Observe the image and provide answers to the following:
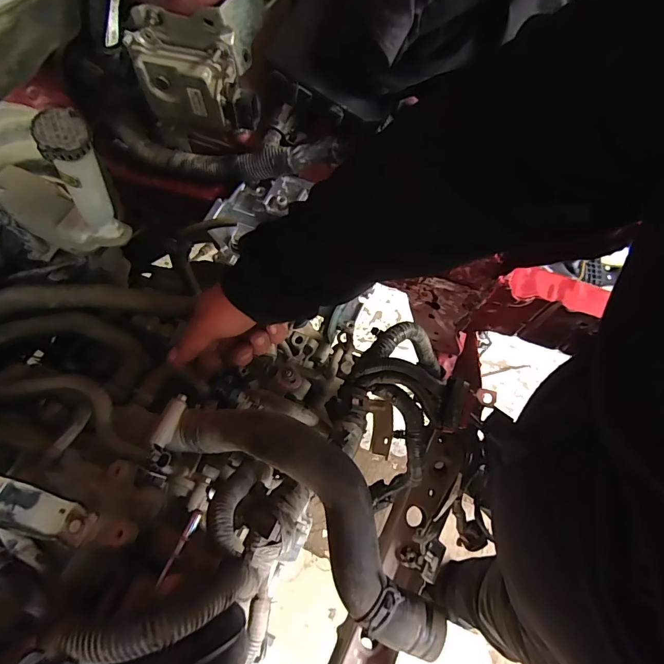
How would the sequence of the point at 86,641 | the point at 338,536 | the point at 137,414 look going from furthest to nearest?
the point at 137,414, the point at 338,536, the point at 86,641

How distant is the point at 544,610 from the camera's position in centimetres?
30.7

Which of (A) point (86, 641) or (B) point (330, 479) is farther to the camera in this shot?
(B) point (330, 479)

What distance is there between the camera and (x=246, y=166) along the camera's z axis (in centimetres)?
57.5

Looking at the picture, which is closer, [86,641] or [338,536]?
[86,641]

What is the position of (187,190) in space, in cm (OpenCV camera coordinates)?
(-23.0, -22.5, 64.5)

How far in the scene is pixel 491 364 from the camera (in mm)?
1423

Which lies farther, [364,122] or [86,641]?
[364,122]

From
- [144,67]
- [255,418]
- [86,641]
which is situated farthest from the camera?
[144,67]

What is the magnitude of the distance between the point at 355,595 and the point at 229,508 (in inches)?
5.38

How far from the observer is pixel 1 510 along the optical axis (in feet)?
0.80

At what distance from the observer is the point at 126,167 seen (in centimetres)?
62.6

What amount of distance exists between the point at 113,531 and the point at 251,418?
0.13m

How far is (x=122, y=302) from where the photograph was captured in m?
0.44

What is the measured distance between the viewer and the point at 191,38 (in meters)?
0.47

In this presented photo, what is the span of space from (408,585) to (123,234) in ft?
2.21

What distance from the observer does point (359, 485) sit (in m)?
0.34

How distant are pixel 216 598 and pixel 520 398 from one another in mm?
1331

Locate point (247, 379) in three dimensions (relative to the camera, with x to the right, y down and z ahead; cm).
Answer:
(-11.5, 6.4, 55.7)

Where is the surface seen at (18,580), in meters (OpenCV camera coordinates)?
(-0.199, 0.158, 0.263)

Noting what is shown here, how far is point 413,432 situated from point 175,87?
21.50 inches

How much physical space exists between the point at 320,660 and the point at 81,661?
44.94 inches

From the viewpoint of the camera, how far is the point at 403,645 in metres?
0.31
